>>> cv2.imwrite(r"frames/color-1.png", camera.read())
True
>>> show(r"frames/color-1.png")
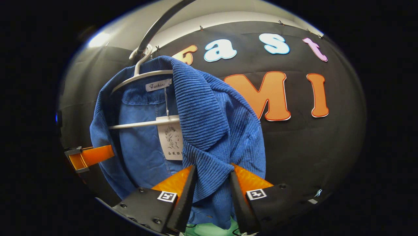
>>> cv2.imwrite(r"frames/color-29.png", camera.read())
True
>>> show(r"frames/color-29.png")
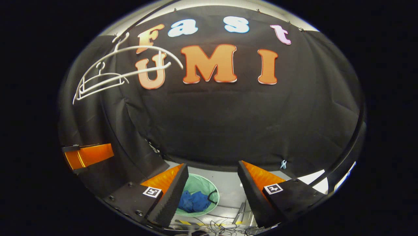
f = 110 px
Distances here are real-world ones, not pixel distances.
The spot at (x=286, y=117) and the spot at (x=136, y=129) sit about 1489 millimetres from each other.
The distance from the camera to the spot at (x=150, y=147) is 1067 millimetres.
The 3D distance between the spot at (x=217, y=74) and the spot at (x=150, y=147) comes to 1131 millimetres.
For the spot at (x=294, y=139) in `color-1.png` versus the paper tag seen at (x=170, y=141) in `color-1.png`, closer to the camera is the paper tag seen at (x=170, y=141) in `color-1.png`.
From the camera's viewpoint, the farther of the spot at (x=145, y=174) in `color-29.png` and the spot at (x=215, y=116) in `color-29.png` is the spot at (x=145, y=174) in `color-29.png`.
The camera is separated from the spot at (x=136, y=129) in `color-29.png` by 942 millimetres.
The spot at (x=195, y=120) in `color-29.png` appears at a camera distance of 856 millimetres.
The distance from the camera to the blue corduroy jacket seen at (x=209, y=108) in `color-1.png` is 121 millimetres.
